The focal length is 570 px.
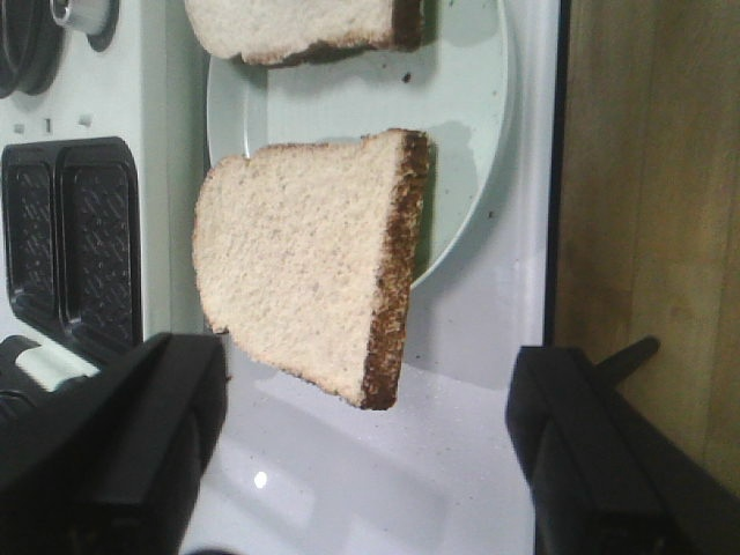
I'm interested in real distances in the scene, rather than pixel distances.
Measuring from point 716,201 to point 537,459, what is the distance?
903 millimetres

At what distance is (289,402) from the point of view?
1.039 ft

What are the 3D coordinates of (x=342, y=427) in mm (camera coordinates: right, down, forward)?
(-14, 89, 287)

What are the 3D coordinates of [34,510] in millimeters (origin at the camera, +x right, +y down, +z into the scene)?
(-38, 29, 65)

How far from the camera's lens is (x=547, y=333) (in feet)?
0.696

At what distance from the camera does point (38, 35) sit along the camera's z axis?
1.123 ft

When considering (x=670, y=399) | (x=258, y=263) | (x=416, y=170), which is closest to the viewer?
(x=416, y=170)

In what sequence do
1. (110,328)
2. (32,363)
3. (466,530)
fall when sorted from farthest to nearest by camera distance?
(32,363) → (110,328) → (466,530)

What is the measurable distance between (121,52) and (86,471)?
0.904 ft

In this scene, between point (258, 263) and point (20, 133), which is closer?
point (258, 263)

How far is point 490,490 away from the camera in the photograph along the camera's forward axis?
0.227 meters

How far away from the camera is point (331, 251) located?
0.233 metres

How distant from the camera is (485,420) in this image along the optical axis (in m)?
0.226

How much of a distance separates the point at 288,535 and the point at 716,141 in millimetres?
825

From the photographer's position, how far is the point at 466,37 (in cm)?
21.5

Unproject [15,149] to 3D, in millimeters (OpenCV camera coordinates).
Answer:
(-269, -77, 434)

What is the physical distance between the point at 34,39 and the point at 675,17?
86.3 cm

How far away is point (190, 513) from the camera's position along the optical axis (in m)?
0.087

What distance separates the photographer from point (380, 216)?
0.213 metres

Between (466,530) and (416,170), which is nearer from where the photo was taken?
(416,170)

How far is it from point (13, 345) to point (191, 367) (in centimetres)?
41.2

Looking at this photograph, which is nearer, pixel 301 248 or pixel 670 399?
pixel 301 248

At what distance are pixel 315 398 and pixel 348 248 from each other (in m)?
0.112
